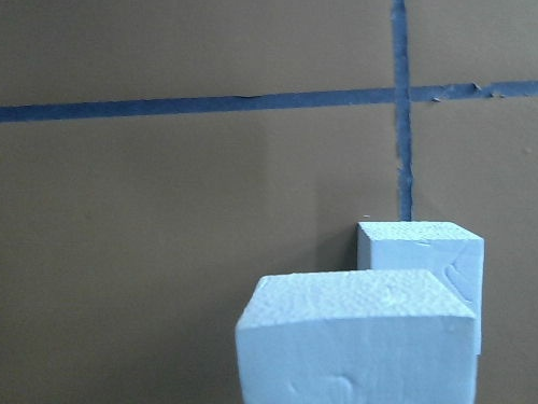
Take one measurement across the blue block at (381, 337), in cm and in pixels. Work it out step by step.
Actual size ≈ 6.6 cm
Edges: (236, 337), (473, 337)
Size in the image = 473 - 236 = 237 px
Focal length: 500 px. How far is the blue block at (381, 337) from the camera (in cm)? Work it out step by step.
Distance = focal length · actual size / size in the image = 500 · 6.6 / 237 = 13.9 cm
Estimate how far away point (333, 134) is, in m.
0.316
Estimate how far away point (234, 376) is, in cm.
31.4
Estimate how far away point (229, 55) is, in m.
0.312
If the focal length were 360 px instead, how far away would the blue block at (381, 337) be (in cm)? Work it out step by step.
Distance = focal length · actual size / size in the image = 360 · 6.6 / 237 = 10.0 cm
